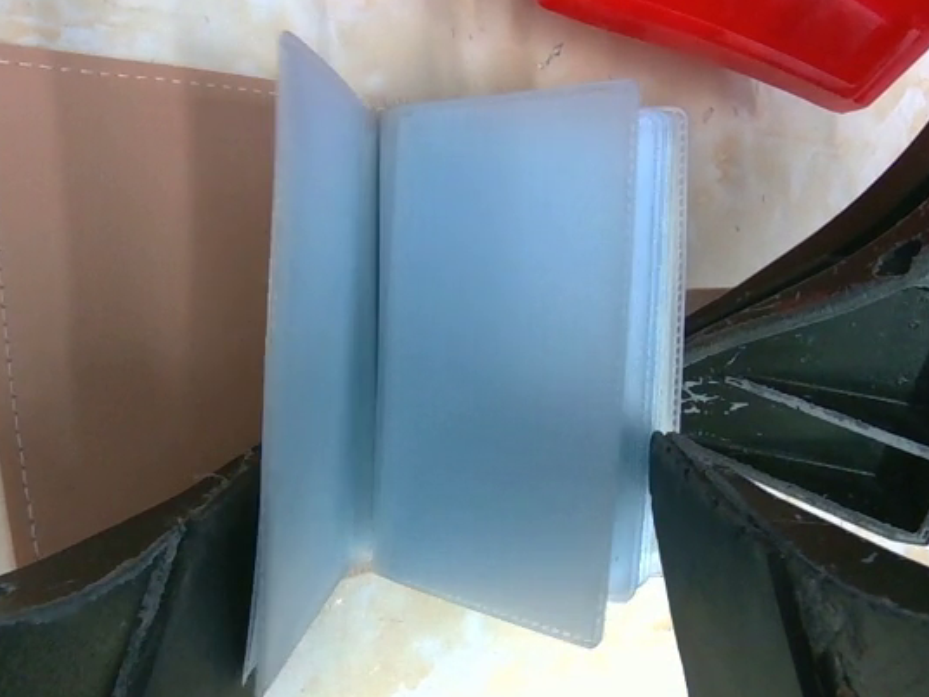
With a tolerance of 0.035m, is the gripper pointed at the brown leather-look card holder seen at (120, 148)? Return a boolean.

False

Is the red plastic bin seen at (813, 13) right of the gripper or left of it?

right

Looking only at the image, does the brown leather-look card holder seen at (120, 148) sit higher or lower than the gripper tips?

Higher

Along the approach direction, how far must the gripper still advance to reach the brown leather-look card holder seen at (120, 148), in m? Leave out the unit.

0.032

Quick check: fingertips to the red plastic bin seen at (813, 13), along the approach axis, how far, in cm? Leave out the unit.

10.1

